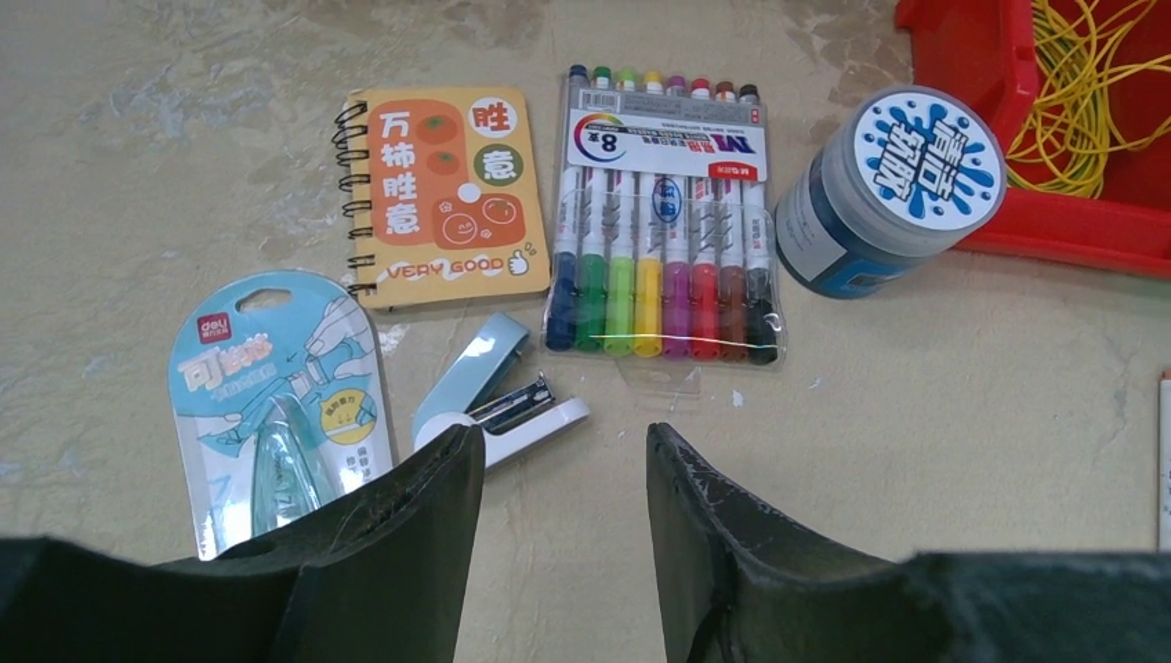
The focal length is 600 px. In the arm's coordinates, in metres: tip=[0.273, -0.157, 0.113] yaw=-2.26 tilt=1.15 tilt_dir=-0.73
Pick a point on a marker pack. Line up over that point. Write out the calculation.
Marker pack: at (664, 263)
Where the gripper would land: (549, 475)
Gap right in the picture ≈ 0.048 m
Gap up in the picture ≈ 0.090 m
Picture right, in the arm's axes = (cos(yaw), sin(yaw)) = (cos(-2.26), sin(-2.26)) = (-0.636, -0.772)
Picture up, in the arm's axes = (-sin(yaw), cos(yaw)) = (0.772, -0.636)
Move = gap right * picture right + gap up * picture up = 0.048 * (-0.636, -0.772) + 0.090 * (0.772, -0.636) = (0.039, -0.094) m
Goal = tip + move = (0.273, -0.157) + (0.039, -0.094) = (0.312, -0.251) m
Distance to move = sqrt(0.039^2 + (-0.094)^2) = 0.102 m
Already lined up (within 0.02 m)? 0.102 >= 0.02, so no
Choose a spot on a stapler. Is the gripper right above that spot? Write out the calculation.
Stapler: at (518, 417)
Where the gripper would land: (549, 475)
Gap right in the picture ≈ -0.013 m
Gap up in the picture ≈ 0.019 m
Picture right, in the arm's axes = (cos(yaw), sin(yaw)) = (cos(-2.26), sin(-2.26)) = (-0.636, -0.772)
Picture up, in the arm's axes = (-sin(yaw), cos(yaw)) = (0.772, -0.636)
Move = gap right * picture right + gap up * picture up = -0.013 * (-0.636, -0.772) + 0.019 * (0.772, -0.636) = (0.023, -0.002) m
Goal = tip + move = (0.273, -0.157) + (0.023, -0.002) = (0.296, -0.159) m
Distance to move = sqrt(0.023^2 + (-0.002)^2) = 0.023 m
Lined up (within 0.02 m)? 0.023 >= 0.02, so no
